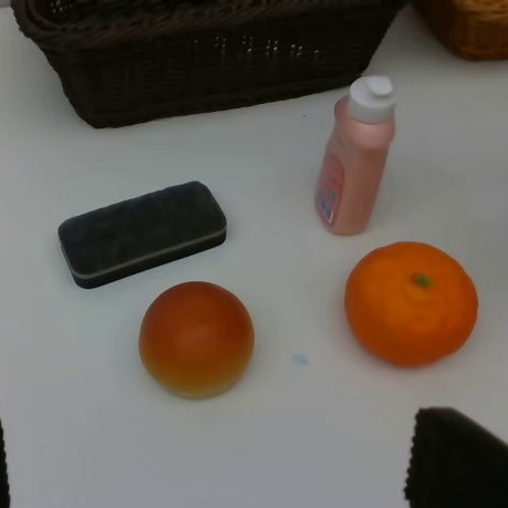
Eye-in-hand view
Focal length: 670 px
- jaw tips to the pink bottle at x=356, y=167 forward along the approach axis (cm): 27.6
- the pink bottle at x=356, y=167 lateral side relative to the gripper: right
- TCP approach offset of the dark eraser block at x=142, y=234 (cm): 29.2
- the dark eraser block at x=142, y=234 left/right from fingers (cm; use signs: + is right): -3.1
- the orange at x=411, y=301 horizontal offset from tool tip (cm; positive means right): 11.3
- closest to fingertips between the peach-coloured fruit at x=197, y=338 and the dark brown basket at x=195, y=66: peach-coloured fruit
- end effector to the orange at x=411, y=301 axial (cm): 21.4
